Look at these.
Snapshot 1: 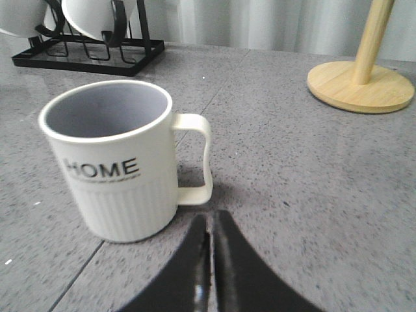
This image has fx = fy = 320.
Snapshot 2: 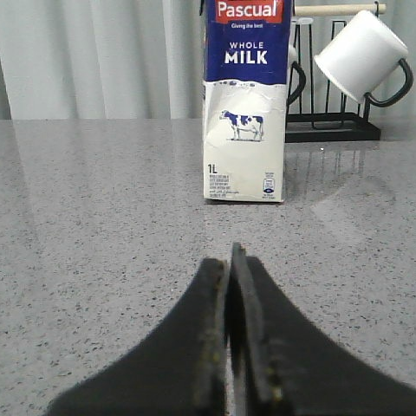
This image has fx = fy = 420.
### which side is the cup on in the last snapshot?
right

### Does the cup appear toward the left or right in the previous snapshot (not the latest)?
left

